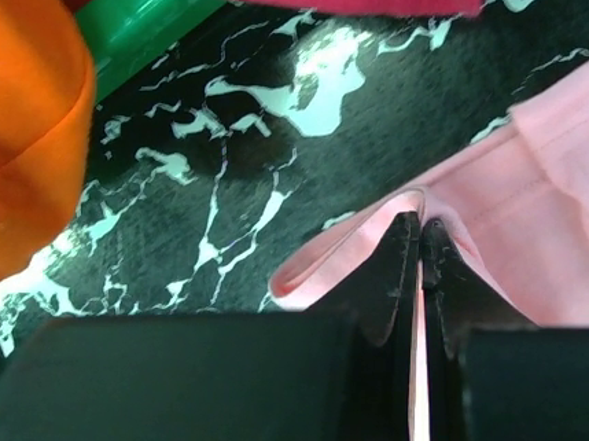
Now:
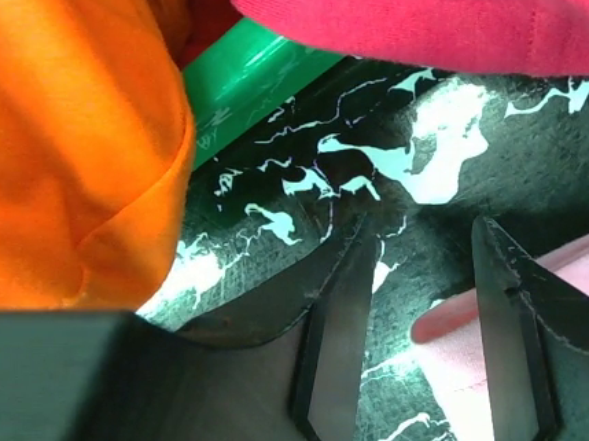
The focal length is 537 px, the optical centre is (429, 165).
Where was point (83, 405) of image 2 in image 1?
on the gripper
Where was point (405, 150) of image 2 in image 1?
[290, 88]
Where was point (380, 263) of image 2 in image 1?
[275, 192]
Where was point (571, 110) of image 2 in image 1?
[433, 47]
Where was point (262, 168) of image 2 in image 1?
[150, 113]
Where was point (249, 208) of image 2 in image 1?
[140, 152]
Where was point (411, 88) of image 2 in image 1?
[291, 31]
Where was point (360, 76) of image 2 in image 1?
[242, 21]
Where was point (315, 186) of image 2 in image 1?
[205, 127]
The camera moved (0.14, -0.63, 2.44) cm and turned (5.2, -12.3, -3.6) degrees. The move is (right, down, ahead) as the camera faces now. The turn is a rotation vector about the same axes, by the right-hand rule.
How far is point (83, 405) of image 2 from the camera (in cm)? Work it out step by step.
Same point in image 1: it moves with the camera, so can't triangulate
Estimated depth ≈ 3.2 cm
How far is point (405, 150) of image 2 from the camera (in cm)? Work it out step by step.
Same point in image 1: (290, 88)
Lens distortion: small
With the camera's turn undone = (290, 88) rotated by (-5.2, 12.3, 3.6) degrees = (412, 134)
Disparity in y = 134 - 150 = -16 px
Pixels from centre = 134 - 165 = -31 px
Depth = (focal length * move down - pixels from centre * move ahead) / disparity = (537 * (-0.63) - (-31) * 2.44) / (-16) = (-338.31 - (-75.64)) / (-16) = -262.67 / (-16) = 16.4 cm
